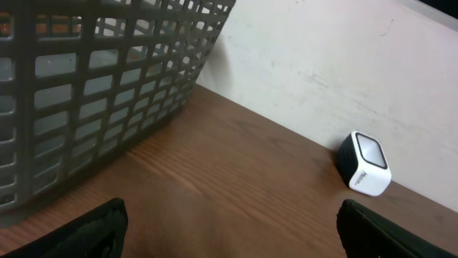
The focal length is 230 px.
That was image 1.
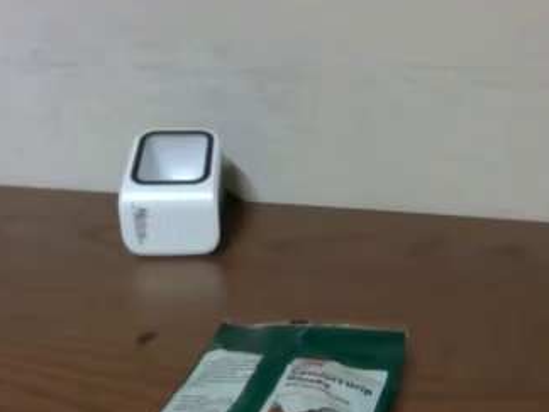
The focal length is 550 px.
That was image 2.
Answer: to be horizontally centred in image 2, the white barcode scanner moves right.
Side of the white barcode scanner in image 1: right.
